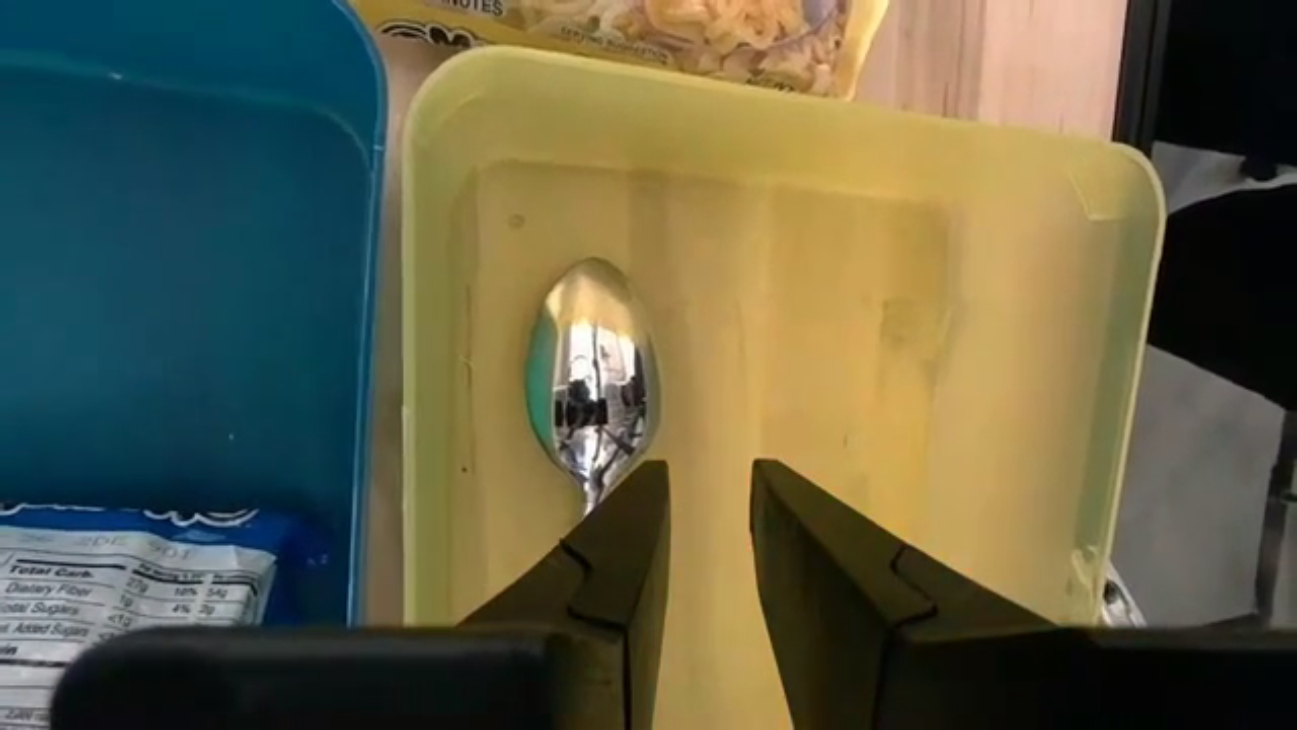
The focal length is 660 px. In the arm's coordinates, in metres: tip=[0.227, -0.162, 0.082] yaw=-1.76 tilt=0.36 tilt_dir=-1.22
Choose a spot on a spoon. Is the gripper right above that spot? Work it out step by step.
Spoon: at (590, 396)
Where the gripper would land: (608, 400)
Gap right in the picture: about -0.005 m
Gap up in the picture: about 0.001 m
Picture right, in the arm's axes = (cos(yaw), sin(yaw)) = (cos(-1.76), sin(-1.76)) = (-0.188, -0.982)
Picture up, in the arm's axes = (-sin(yaw), cos(yaw)) = (0.982, -0.188)
Move = gap right * picture right + gap up * picture up = -0.005 * (-0.188, -0.982) + 0.001 * (0.982, -0.188) = (0.002, 0.005) m
Target = tip + move = (0.227, -0.162) + (0.002, 0.005) = (0.229, -0.157) m
Length of the move = sqrt(0.002^2 + 0.005^2) = 0.005 m
Lined up (within 0.02 m)? 0.005 < 0.02, so yes
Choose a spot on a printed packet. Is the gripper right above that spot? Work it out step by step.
Printed packet: at (122, 578)
Where the gripper would land: (608, 400)
Gap right in the picture: about -0.114 m
Gap up in the picture: about -0.032 m
Picture right, in the arm's axes = (cos(yaw), sin(yaw)) = (cos(-1.76), sin(-1.76)) = (-0.188, -0.982)
Picture up, in the arm's axes = (-sin(yaw), cos(yaw)) = (0.982, -0.188)
Move = gap right * picture right + gap up * picture up = -0.114 * (-0.188, -0.982) + (-0.032) * (0.982, -0.188) = (-0.010, 0.118) m
Target = tip + move = (0.227, -0.162) + (-0.010, 0.118) = (0.217, -0.044) m
Length of the move = sqrt((-0.010)^2 + 0.118^2) = 0.118 m
Lined up (within 0.02 m)? 0.118 >= 0.02, so no
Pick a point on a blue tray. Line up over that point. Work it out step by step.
Blue tray: at (183, 264)
Where the gripper would land: (608, 400)
Gap right in the picture: about -0.104 m
Gap up in the picture: about 0.037 m
Picture right, in the arm's axes = (cos(yaw), sin(yaw)) = (cos(-1.76), sin(-1.76)) = (-0.188, -0.982)
Picture up, in the arm's axes = (-sin(yaw), cos(yaw)) = (0.982, -0.188)
Move = gap right * picture right + gap up * picture up = -0.104 * (-0.188, -0.982) + 0.037 * (0.982, -0.188) = (0.056, 0.095) m
Target = tip + move = (0.227, -0.162) + (0.056, 0.095) = (0.283, -0.067) m
Length of the move = sqrt(0.056^2 + 0.095^2) = 0.110 m
Already lined up (within 0.02 m)? 0.110 >= 0.02, so no
